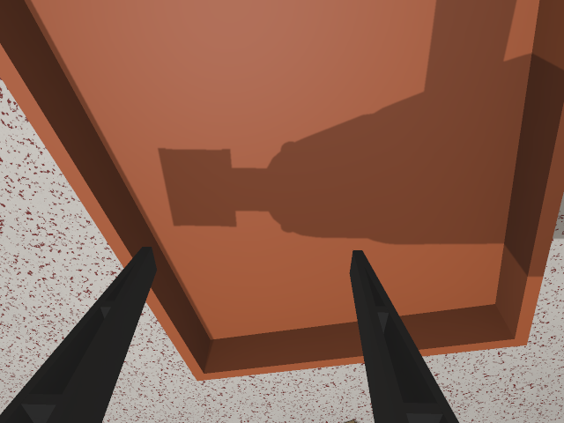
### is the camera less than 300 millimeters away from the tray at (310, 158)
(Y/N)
Y

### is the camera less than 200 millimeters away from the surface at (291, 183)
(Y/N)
Y

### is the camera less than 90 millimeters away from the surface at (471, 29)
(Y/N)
N

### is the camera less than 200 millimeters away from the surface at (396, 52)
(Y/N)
Y

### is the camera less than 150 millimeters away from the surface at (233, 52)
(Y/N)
Y

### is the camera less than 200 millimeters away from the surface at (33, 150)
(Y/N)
Y

